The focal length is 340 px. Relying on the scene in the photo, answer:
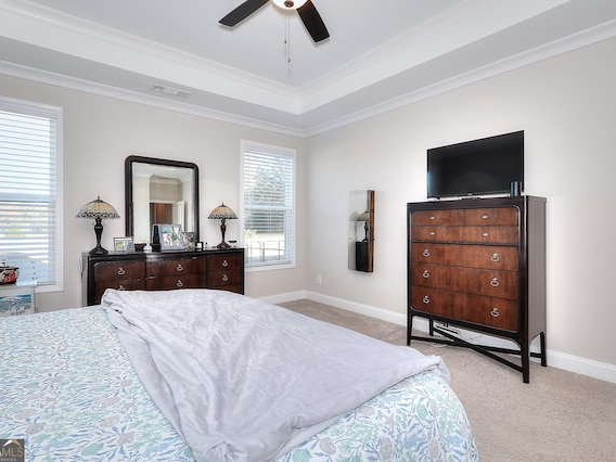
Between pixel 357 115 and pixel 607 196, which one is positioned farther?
pixel 357 115

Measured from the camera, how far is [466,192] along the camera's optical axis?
333 cm

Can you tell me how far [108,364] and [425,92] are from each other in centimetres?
383

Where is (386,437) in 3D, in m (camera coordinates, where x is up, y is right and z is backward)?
(-0.57, 0.22, -0.94)

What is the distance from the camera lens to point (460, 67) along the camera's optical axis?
10.7 ft

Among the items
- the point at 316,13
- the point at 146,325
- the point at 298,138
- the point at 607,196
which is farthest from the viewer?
the point at 298,138

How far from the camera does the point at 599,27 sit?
262 centimetres

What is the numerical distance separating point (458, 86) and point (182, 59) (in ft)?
9.49

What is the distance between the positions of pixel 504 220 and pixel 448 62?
157cm

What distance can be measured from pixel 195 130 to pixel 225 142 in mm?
414

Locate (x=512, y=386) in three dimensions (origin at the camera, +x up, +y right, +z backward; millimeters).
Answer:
(-1158, 1520, -2545)

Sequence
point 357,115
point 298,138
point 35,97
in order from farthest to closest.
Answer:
point 298,138 → point 357,115 → point 35,97

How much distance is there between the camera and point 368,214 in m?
4.35

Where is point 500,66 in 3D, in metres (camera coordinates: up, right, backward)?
(1.53, 1.80, -3.19)

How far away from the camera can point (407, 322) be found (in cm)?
362

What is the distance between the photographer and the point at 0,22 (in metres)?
2.67

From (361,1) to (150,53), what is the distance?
83.0 inches

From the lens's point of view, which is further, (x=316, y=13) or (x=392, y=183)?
(x=392, y=183)

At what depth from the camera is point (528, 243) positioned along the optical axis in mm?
2630

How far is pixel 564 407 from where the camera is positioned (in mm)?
2266

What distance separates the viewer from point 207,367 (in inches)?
44.9

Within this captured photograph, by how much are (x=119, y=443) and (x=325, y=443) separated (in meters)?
0.50

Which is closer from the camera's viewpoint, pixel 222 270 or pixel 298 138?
pixel 222 270
